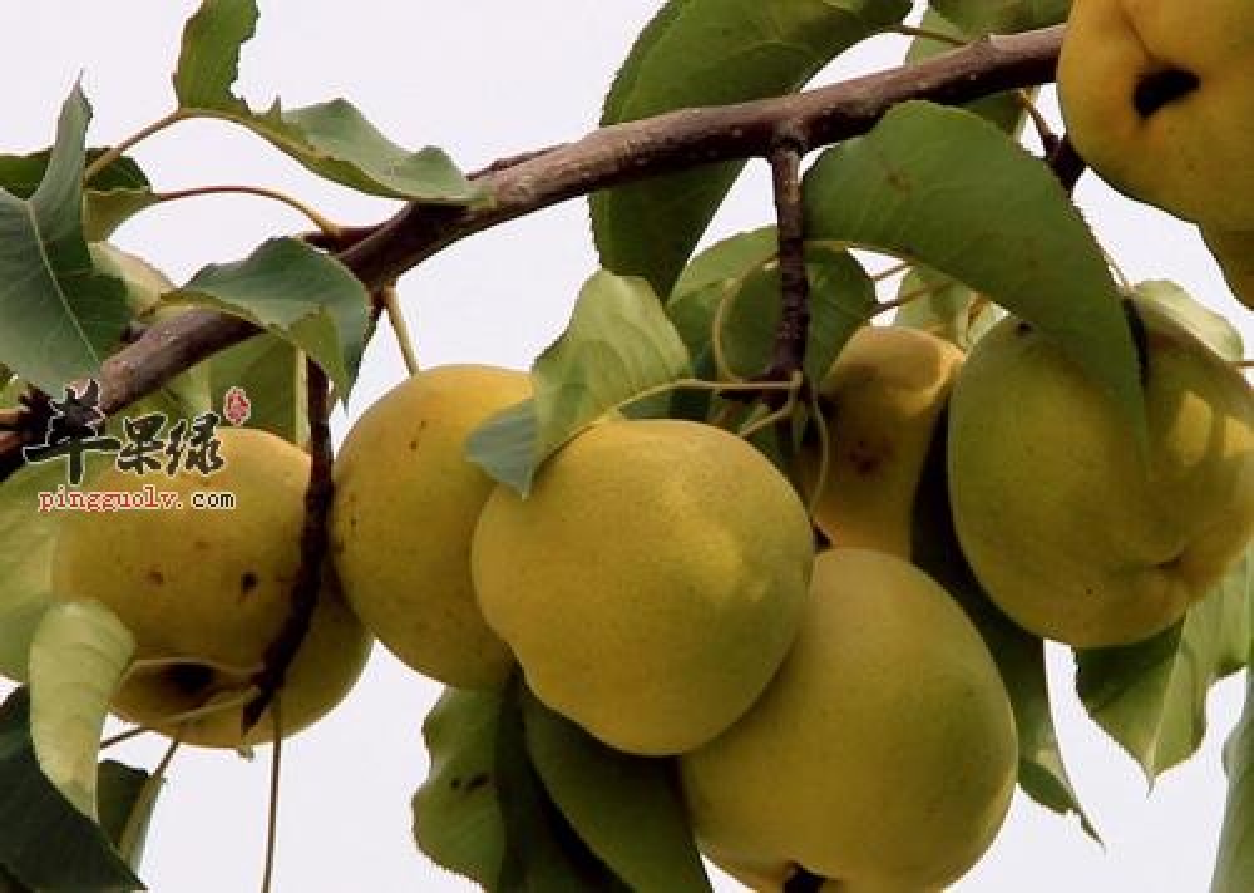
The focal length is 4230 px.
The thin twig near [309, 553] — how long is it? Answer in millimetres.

about 85 mm

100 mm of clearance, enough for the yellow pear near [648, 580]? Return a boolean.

true

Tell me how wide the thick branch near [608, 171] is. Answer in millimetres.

about 12 mm

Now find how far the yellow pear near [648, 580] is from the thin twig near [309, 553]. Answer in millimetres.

about 118 mm

